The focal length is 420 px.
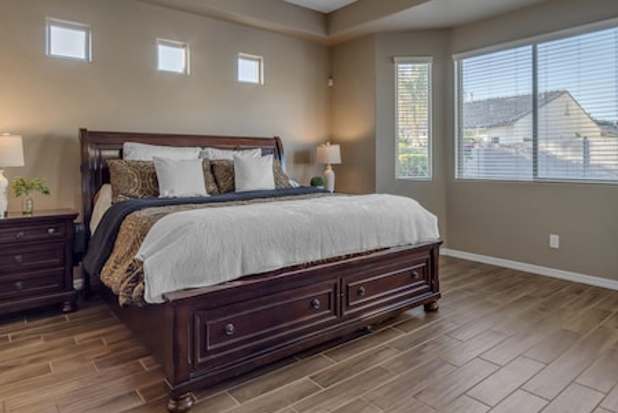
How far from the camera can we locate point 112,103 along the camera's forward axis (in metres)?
4.18

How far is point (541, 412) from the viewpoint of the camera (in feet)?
6.57

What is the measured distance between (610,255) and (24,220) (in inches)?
194

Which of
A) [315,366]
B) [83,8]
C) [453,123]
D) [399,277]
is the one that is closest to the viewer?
[315,366]

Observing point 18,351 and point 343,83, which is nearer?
point 18,351

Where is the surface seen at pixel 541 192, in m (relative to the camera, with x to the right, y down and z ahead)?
(2.43, -0.15, 4.21)

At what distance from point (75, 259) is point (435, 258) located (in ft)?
10.1

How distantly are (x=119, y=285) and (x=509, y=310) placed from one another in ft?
9.24

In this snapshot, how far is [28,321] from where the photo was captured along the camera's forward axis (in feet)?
11.1

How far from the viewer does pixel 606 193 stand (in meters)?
3.74

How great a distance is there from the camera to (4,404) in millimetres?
2267

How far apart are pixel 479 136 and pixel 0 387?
15.3 ft

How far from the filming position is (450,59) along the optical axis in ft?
16.2

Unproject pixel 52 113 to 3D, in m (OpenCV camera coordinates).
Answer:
(-2.28, -0.85, 3.90)

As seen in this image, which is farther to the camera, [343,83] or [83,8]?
[343,83]

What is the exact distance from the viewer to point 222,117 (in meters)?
4.86

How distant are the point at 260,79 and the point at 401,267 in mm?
3179

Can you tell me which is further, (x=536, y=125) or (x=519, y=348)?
(x=536, y=125)

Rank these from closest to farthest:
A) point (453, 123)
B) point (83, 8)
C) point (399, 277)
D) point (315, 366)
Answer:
point (315, 366) → point (399, 277) → point (83, 8) → point (453, 123)

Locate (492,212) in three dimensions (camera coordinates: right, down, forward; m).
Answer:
(2.10, 0.07, 4.68)

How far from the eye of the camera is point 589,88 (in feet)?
12.4

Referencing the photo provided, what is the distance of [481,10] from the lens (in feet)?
13.9

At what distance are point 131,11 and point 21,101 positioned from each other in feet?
4.33
